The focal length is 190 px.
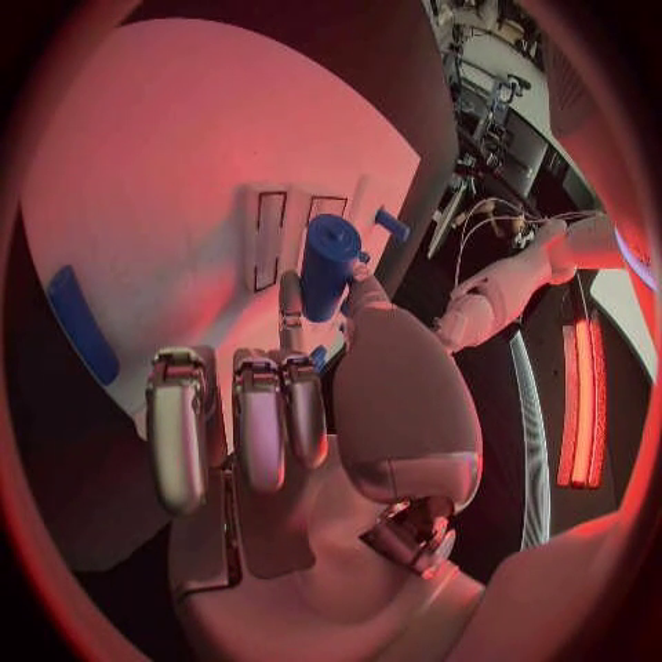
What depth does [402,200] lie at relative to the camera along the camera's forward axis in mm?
256

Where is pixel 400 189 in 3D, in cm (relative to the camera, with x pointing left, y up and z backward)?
(-10.8, 16.5, -22.8)

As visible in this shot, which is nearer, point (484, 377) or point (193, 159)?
point (193, 159)

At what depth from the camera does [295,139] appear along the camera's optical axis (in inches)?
3.39

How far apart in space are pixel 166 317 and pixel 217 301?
0.035 metres

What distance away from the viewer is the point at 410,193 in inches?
10.81

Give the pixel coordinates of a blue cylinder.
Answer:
(328, 261)

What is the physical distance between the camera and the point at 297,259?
0.439ft

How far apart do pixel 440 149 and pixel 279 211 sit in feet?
1.312

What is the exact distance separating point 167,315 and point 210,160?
0.071m

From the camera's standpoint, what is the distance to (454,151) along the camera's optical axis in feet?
1.153

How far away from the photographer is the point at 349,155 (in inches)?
4.87

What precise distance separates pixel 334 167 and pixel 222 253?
96mm

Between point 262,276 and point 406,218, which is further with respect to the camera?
point 406,218

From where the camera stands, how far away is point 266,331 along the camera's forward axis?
176mm

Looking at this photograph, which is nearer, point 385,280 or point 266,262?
point 266,262

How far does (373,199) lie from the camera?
0.183 meters

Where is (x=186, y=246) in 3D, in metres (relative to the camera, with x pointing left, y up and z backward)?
(0.071, 0.035, -0.075)
